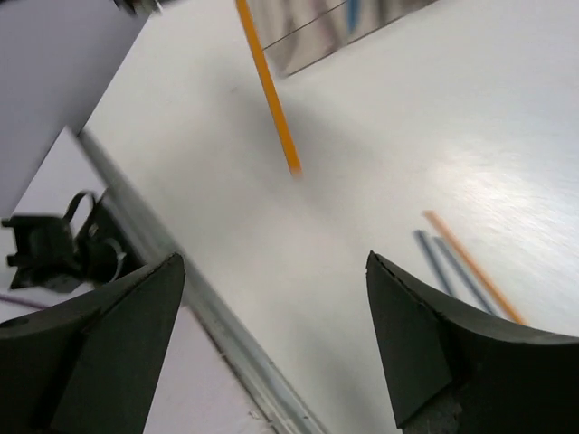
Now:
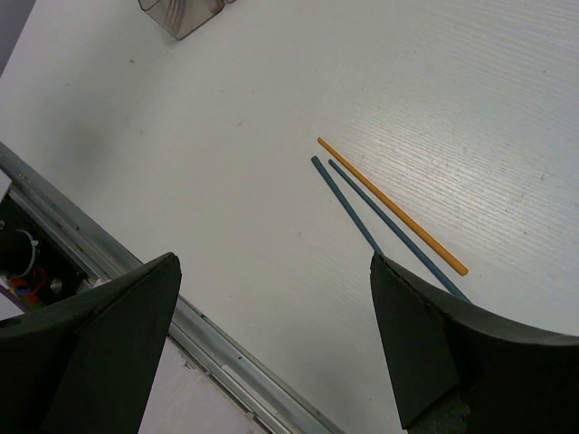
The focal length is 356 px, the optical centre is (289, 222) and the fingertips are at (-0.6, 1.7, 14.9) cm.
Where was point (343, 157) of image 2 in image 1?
[454, 238]
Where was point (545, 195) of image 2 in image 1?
out of view
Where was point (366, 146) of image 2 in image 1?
[482, 231]
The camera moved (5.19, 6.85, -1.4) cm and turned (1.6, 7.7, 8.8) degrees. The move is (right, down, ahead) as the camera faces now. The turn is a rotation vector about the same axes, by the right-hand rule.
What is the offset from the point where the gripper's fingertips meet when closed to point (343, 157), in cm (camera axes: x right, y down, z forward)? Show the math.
Match in image 1: (454, 238)
Lens distortion: small
Corrected for the turn = (454, 238) rotated by (-1.6, -7.7, -8.8) degrees = (400, 226)
Disparity in y = 226 - 157 = 69 px
Pixels from centre = 226 - 222 = 4 px
Depth = (focal length * move down - pixels from centre * move ahead) / disparity = (356 * 6.85 - 4 * (-1.4)) / 69 = (2438.6 - (-5.6)) / 69 = 2444.2 / 69 = 35.4 cm
Right of the camera = (x - centre x) * depth / focal length = (343 - 289) * 35.4 / 356 = 5.4 cm
Down from the camera = (y - centre y) * depth / focal length = (157 - 222) * 35.4 / 356 = -6.5 cm
From the fingertips = (right, down, depth) - fingertips = (5.4, -6.5, 35.4) - (-0.6, 1.7, 14.9) = (6.0, -8.2, 20.5) cm
Between the fingers? no
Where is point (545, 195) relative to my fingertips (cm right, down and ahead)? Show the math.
Match in image 1: out of view, so can't triangulate
Estimated depth: about 28.9 cm
Right of the camera: about 21.1 cm
Down from the camera: about -2.2 cm
From the fingertips = (right, down, depth) - fingertips = (21.1, -2.2, 28.9) - (-0.6, 1.7, 14.9) = (21.7, -3.9, 14.0) cm
Between the fingers? no
